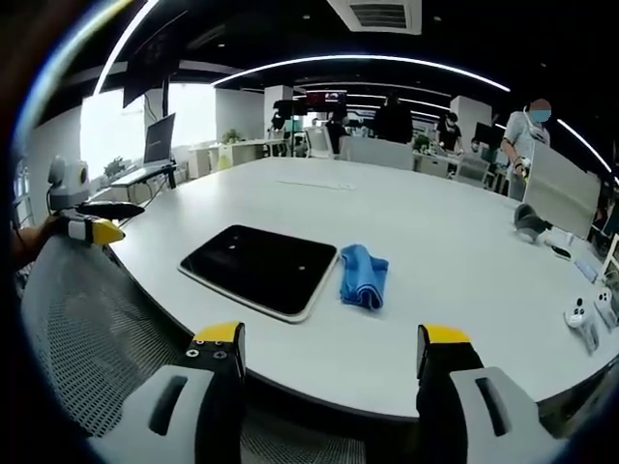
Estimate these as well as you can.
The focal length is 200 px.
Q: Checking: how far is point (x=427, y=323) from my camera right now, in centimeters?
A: 20.1 cm
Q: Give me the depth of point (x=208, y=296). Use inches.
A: 9.1 in
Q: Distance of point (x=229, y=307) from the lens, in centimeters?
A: 22.0 cm
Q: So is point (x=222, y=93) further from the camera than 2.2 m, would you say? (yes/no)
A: yes
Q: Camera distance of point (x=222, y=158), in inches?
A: 141.1 in
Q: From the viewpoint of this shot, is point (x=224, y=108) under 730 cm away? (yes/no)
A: yes
